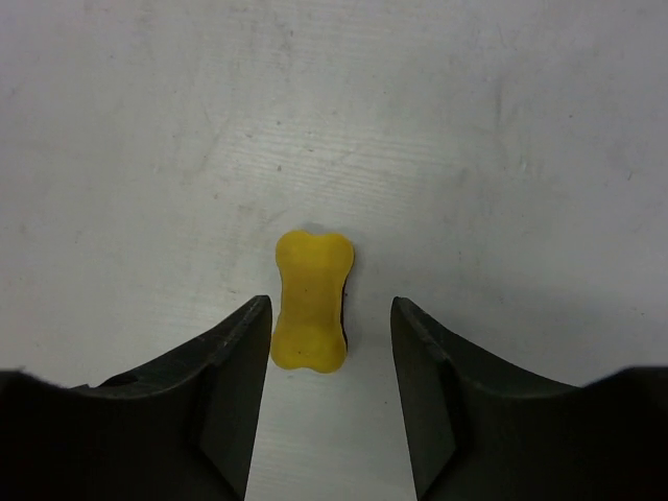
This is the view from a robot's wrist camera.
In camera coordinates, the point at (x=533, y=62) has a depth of 0.212 meters.
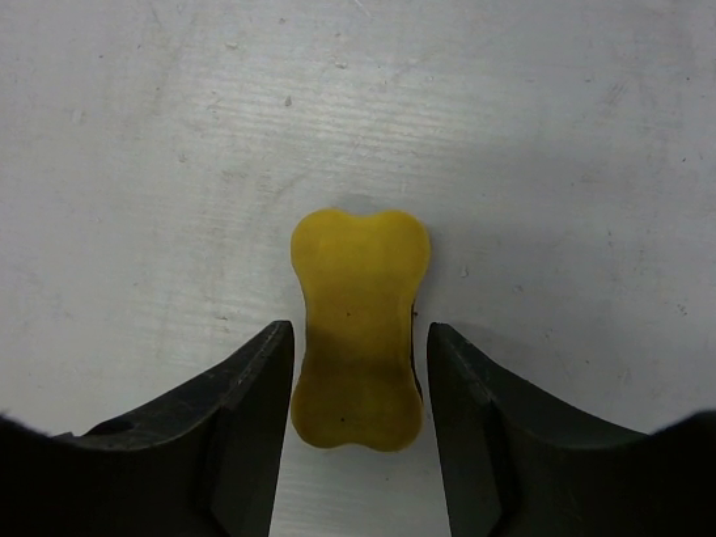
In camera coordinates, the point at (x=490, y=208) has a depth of 0.160 meters.
